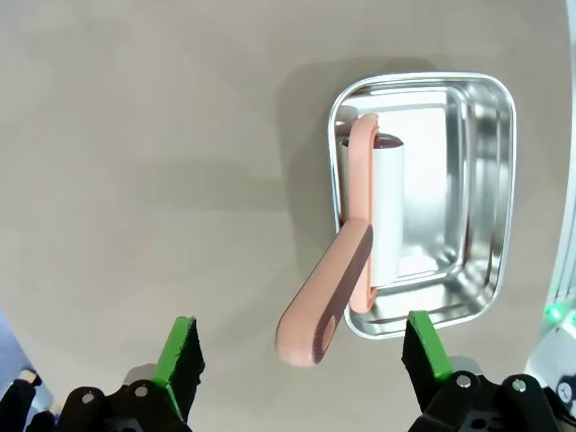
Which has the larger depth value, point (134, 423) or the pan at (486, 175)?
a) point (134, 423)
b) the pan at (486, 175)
b
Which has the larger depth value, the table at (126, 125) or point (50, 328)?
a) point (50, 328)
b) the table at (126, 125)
a
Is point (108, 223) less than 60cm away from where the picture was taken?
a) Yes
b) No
a
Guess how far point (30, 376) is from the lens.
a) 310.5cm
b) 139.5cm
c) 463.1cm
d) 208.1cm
b
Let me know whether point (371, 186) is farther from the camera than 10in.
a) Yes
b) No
b
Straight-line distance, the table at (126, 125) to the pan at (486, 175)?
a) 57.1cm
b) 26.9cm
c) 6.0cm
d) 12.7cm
b
